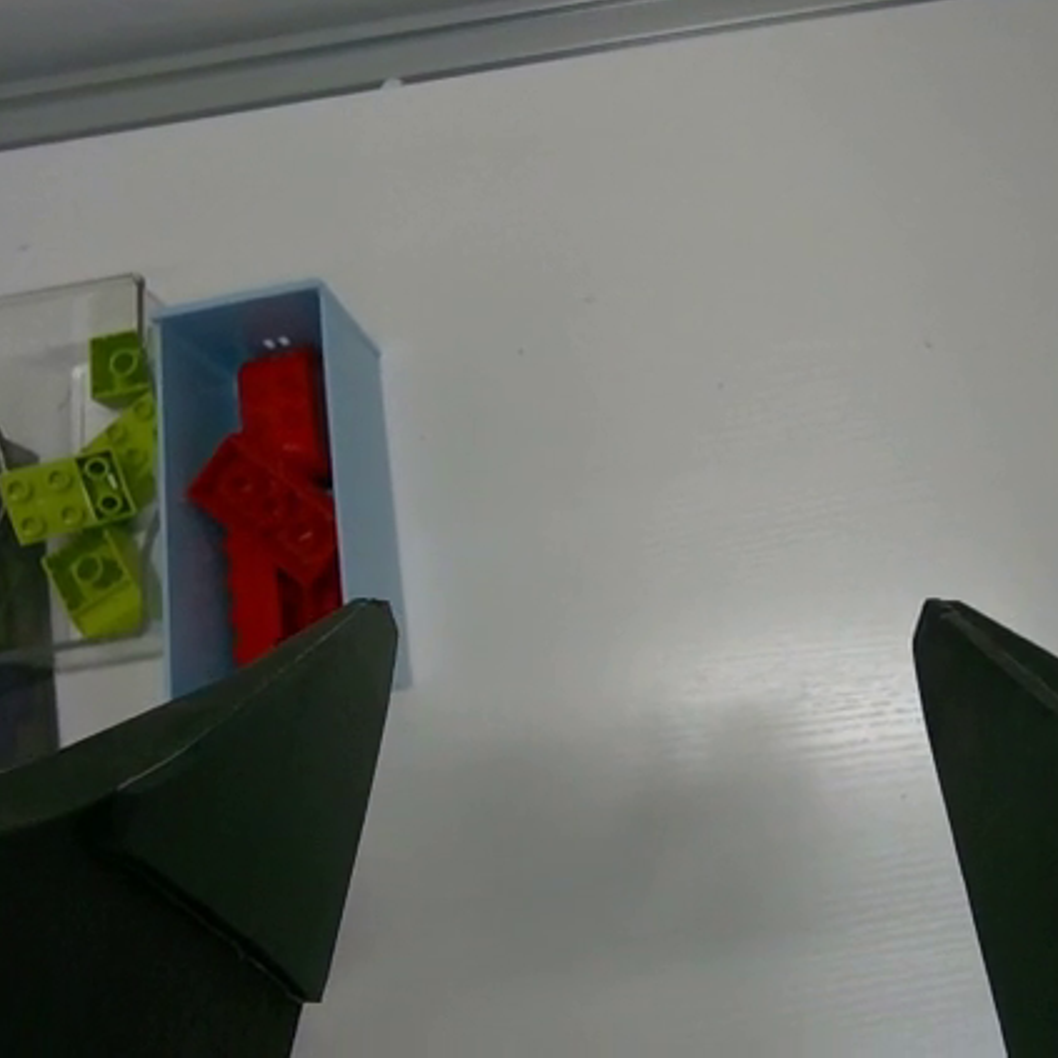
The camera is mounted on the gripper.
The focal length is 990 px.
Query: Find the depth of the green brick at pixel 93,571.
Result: Approximately 44.1 cm.
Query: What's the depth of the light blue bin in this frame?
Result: Approximately 43.0 cm.
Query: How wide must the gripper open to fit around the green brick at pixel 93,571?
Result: Approximately 3.8 cm.
